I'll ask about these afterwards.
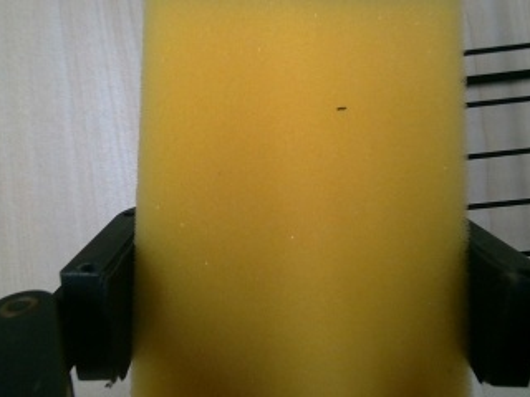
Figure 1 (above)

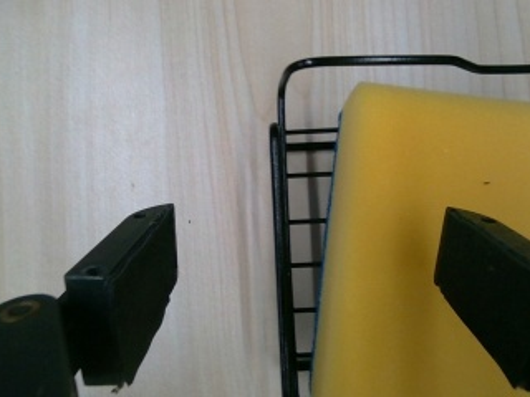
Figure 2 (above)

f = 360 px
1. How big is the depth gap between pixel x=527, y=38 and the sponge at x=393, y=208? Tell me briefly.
0.070 m, approximately.
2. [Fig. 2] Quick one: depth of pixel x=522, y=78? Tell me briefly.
Roughly 0.177 m from the viewpoint.
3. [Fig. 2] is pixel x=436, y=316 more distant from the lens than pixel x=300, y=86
no
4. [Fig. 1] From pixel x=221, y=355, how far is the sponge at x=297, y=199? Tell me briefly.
Roughly 0.030 m in a straight line.
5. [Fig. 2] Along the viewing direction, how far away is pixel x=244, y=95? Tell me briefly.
Around 0.179 m.
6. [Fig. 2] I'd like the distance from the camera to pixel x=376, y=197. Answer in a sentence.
It's 0.109 m away.
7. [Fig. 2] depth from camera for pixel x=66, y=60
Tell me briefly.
Estimated at 0.181 m.
